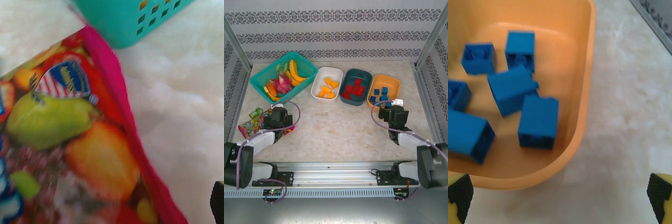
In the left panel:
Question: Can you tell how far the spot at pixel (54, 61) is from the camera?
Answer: about 13.2 centimeters

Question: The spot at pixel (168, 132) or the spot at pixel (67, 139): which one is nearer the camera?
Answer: the spot at pixel (67, 139)

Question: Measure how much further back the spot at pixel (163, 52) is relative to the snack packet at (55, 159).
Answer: about 6.3 centimeters

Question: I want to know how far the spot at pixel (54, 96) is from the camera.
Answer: about 11.7 centimeters

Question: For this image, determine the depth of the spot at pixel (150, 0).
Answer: about 12.0 centimeters

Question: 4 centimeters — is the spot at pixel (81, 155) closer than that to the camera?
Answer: no

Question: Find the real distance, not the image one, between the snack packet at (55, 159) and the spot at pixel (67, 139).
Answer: about 1.1 centimeters

